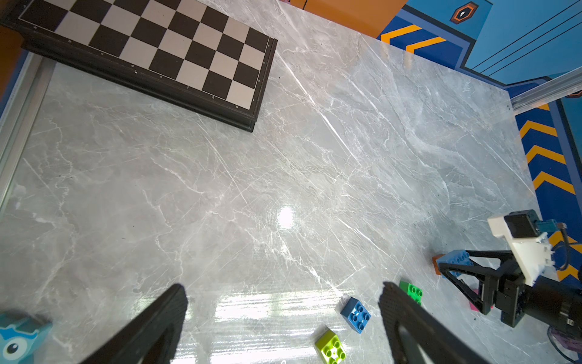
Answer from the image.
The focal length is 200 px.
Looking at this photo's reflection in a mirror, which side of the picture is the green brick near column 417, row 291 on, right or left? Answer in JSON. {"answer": "left"}
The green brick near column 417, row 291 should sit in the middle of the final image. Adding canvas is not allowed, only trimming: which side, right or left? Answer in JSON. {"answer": "left"}
